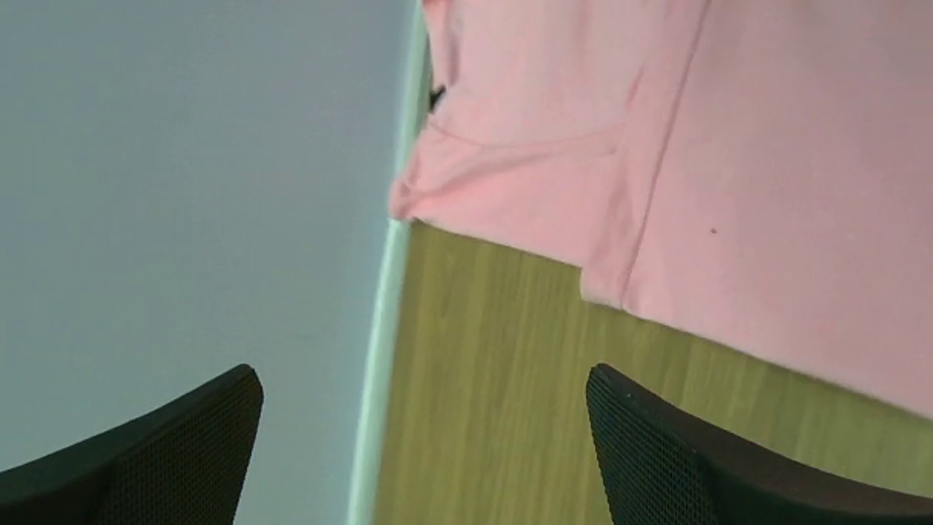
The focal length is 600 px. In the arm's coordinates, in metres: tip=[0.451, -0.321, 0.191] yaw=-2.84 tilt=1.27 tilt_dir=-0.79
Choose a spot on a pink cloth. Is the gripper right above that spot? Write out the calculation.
Pink cloth: at (743, 206)
Going straight down, the gripper lands at: (779, 367)
Offset right in the picture ≈ -0.009 m
Offset up in the picture ≈ 0.069 m
Picture right, in the arm's axes = (cos(yaw), sin(yaw)) = (cos(-2.84), sin(-2.84)) = (-0.955, -0.297)
Picture up, in the arm's axes = (-sin(yaw), cos(yaw)) = (0.297, -0.955)
Move = offset right × picture right + offset up × picture up = -0.009 × (-0.955, -0.297) + 0.069 × (0.297, -0.955) = (0.029, -0.063) m
New position = tip + move = (0.451, -0.321) + (0.029, -0.063) = (0.480, -0.384) m
Distance to move = √(0.029² + (-0.063)²) = 0.069 m
Lined up (within 0.02 m)? 0.069 ≥ 0.02, so no
